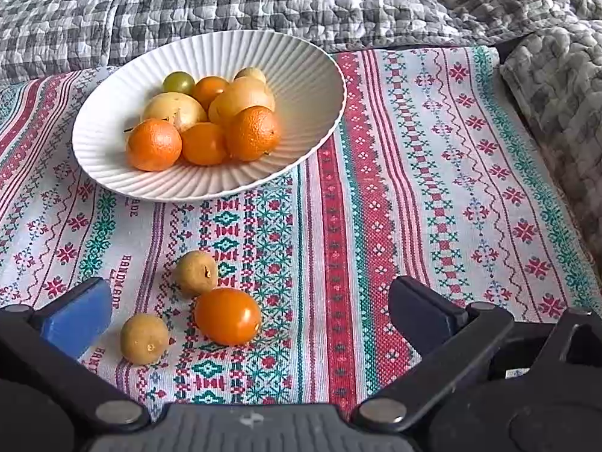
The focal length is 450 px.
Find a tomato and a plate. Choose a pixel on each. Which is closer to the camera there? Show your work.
Tomato: at (224, 315), depth ≈ 22.2 cm
Plate: at (305, 81), depth ≈ 34.8 cm
Depths: 22.2 < 34.8
Closer: tomato
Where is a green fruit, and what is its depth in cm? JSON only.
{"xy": [178, 81], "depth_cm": 35.9}
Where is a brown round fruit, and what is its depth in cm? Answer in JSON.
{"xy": [144, 337], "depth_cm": 21.7}
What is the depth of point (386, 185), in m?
0.284
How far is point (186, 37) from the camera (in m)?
0.442
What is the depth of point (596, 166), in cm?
24.5
